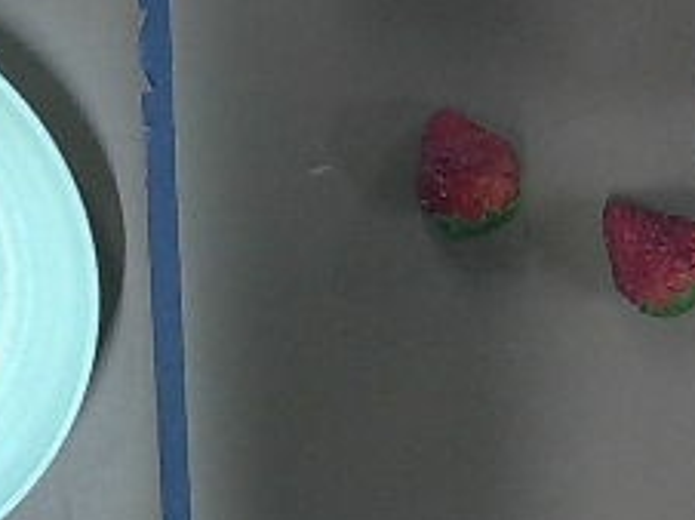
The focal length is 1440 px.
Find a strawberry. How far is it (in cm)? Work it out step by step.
Location: (468, 167)
Edge pixels: (467, 118), (467, 235)
Size in pixels = 235 - 118 = 117 px
True size ≈ 3.6 cm
Depth = focal length * true size / size in pixels = 1440 * 3.6 / 117 = 44.3 cm
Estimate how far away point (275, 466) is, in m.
0.48
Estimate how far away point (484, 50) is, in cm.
45.0
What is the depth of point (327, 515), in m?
0.49
